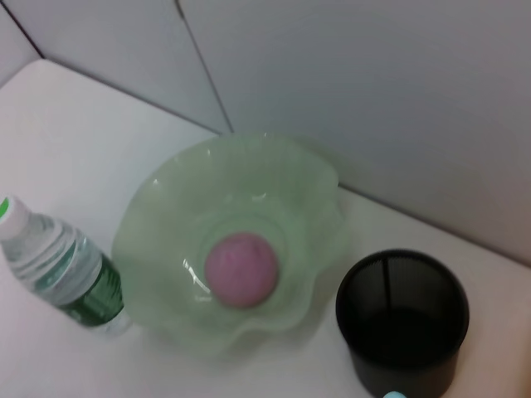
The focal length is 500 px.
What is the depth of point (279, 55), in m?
0.396
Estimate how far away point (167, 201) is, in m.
0.498
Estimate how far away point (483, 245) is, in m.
0.440
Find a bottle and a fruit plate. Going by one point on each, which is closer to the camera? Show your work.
Bottle: pixel (52, 259), depth ≈ 38.3 cm
Fruit plate: pixel (262, 186), depth ≈ 51.0 cm
Compare the depths: 38.3 < 51.0
Closer to the camera: bottle
